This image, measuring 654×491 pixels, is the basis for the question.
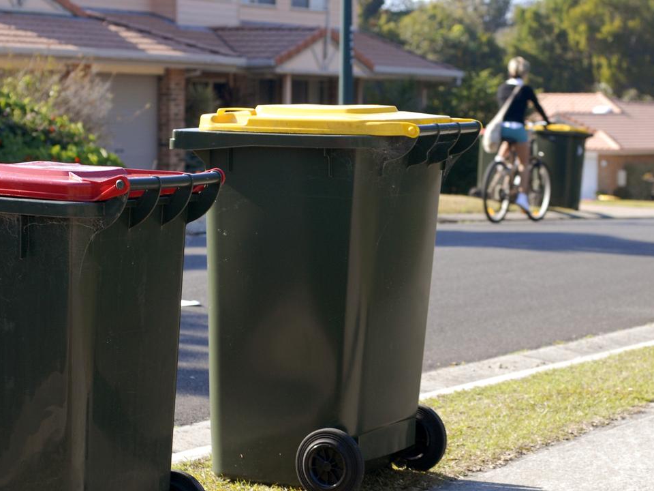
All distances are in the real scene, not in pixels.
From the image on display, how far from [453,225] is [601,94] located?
46.8m

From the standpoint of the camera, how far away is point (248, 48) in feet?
83.5

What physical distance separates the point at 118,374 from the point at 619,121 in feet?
176

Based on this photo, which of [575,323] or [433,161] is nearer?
[433,161]

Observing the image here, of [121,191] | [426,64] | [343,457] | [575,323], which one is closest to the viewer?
[121,191]

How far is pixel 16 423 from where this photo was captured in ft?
11.2

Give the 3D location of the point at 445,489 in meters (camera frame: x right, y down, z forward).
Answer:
(0.47, 0.97, 4.53)

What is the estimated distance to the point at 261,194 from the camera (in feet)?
14.0

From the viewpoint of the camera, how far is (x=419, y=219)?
447 centimetres

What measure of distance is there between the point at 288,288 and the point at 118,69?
18740 millimetres

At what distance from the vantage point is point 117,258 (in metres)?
3.52

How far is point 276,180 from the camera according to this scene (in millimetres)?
4256

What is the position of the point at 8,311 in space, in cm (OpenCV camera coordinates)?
(-95, 20, 339)

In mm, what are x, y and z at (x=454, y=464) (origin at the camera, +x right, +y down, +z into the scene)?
(540, 923, 4812)

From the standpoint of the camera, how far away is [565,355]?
751 centimetres

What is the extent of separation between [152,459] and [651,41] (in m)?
65.7

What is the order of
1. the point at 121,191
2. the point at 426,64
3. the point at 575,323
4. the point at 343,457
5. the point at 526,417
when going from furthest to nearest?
the point at 426,64 > the point at 575,323 > the point at 526,417 > the point at 343,457 > the point at 121,191

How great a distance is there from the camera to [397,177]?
4324 mm

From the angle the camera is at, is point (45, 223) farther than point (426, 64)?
No

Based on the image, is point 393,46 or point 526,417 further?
point 393,46

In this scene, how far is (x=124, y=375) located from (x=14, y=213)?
2.05 feet

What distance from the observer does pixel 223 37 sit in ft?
86.0

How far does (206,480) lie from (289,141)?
4.48 feet
